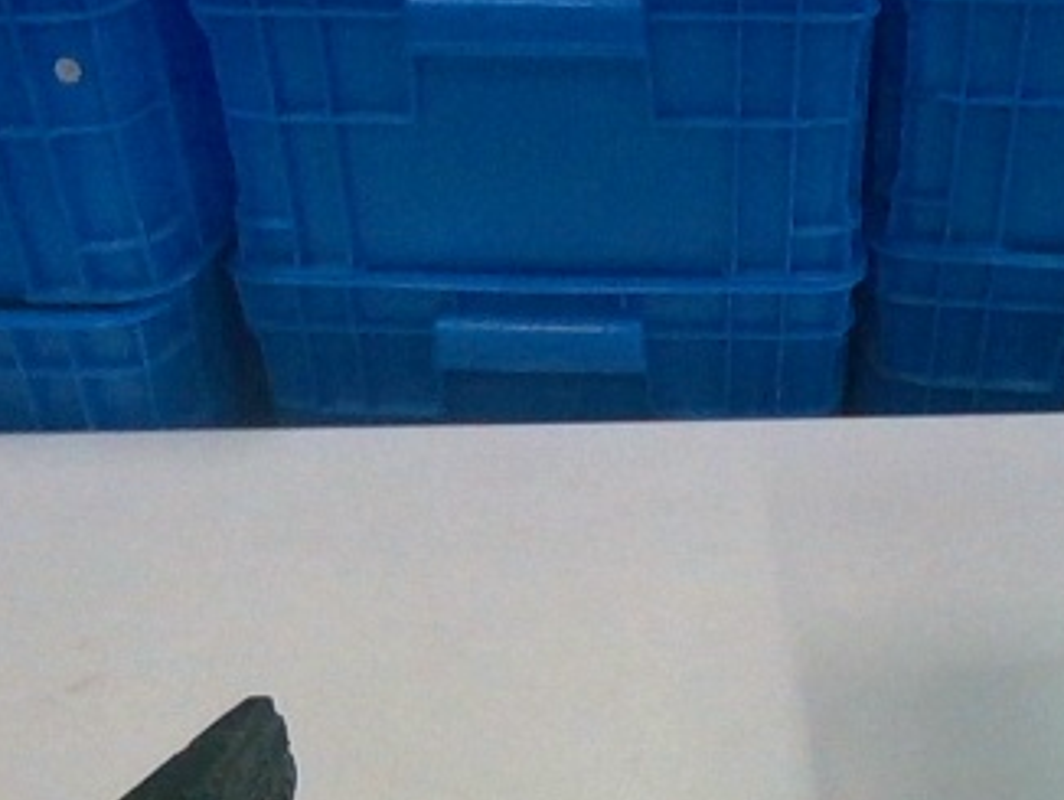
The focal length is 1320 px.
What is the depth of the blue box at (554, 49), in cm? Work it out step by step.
Real size: about 29.1 cm
Edge pixels: (212, 46), (865, 52)
Size in the image = sqrt((865 - 212)^2 + (52 - 46)^2) = 653 px
Distance from the camera = focal length * real size / size in the image = 1320 * 29.1 / 653 = 58.8 cm
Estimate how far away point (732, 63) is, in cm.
58.9
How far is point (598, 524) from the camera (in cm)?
55.5
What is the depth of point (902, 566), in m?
0.530
